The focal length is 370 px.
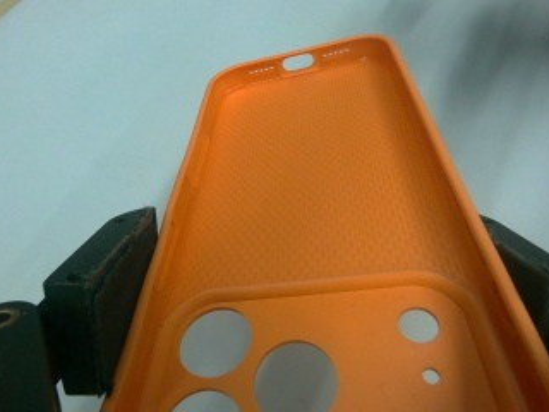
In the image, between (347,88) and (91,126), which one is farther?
(91,126)

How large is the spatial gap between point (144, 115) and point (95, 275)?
183 millimetres

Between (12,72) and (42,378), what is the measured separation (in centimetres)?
28.7

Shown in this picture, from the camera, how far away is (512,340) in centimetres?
6.1

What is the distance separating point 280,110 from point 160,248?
7.2 cm

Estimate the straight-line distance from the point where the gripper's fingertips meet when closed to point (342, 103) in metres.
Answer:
0.047

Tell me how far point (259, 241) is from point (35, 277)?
0.510ft

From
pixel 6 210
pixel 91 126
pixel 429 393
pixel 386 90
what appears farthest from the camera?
pixel 91 126

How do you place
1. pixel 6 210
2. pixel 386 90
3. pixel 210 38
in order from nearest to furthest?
pixel 386 90
pixel 6 210
pixel 210 38

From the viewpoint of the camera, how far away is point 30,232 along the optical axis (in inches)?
7.77

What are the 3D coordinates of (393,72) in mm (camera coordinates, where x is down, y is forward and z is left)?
(-44, 123, -39)

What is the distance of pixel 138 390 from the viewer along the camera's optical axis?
7.3 centimetres

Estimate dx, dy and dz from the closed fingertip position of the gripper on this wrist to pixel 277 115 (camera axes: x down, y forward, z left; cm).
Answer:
(-4.0, 2.1, 0.6)

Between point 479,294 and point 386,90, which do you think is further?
point 386,90

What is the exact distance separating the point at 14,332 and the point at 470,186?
0.196m

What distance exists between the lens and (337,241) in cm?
8.4

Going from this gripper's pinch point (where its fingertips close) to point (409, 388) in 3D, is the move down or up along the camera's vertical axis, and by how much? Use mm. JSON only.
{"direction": "down", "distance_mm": 22}

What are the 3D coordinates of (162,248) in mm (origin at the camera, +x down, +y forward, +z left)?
(10, 89, 27)

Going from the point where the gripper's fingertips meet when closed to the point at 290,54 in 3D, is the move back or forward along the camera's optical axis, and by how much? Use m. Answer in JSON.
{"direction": "forward", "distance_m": 0.033}

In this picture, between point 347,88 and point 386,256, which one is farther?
point 347,88

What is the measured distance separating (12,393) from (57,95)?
0.809 feet

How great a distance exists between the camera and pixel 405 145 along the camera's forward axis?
9.8 centimetres

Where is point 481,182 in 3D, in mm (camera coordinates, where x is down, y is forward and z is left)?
(-12, 191, -105)

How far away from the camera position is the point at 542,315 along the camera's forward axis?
0.206 feet

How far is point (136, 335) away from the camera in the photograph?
0.249 ft

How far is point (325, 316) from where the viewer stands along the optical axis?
7.2 centimetres

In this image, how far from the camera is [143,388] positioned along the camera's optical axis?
0.243 feet
